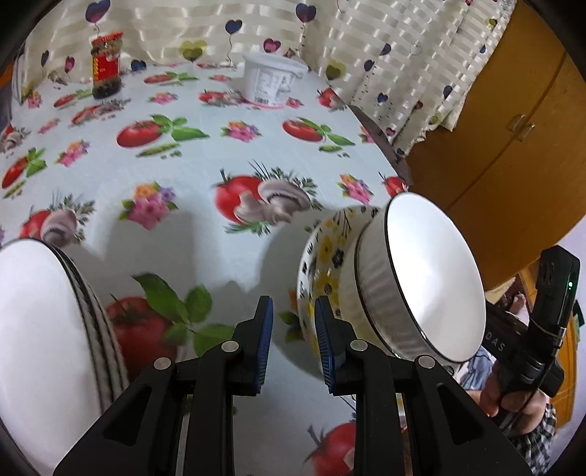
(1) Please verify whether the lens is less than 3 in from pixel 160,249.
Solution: No
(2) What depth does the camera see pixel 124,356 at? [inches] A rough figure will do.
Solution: 4 in
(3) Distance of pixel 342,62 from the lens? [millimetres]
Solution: 495 mm
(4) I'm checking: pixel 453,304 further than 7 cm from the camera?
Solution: Yes
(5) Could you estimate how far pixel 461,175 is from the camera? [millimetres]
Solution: 697 mm
